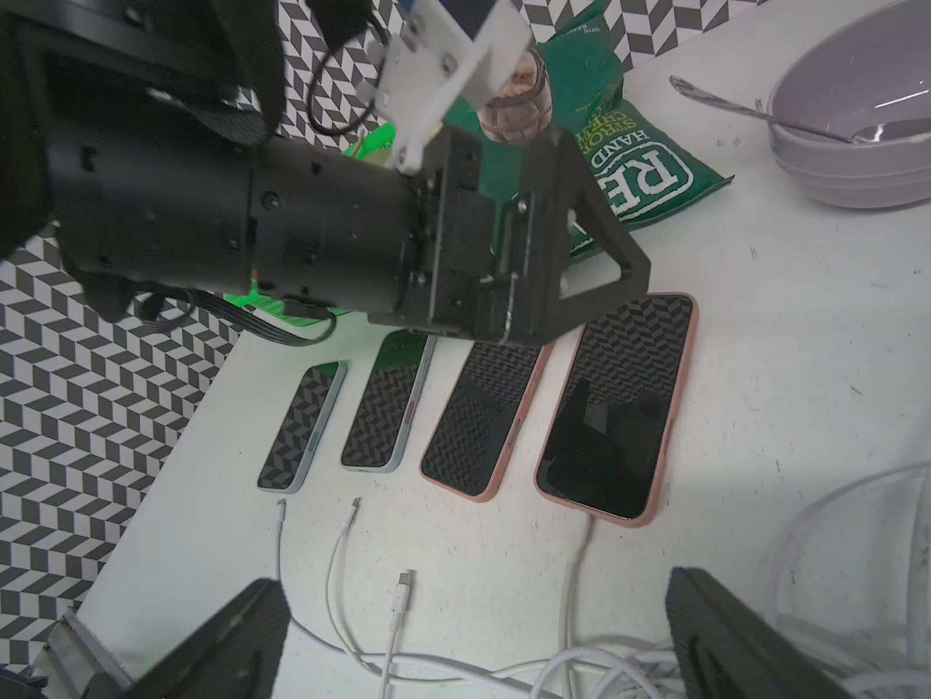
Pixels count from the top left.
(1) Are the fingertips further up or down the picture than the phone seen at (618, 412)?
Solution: down
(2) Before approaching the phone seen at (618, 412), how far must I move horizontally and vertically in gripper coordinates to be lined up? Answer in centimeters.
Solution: right 10.7, then down 4.3
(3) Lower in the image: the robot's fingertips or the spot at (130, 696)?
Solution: the spot at (130, 696)
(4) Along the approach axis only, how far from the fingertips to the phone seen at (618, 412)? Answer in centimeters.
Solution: 13.6
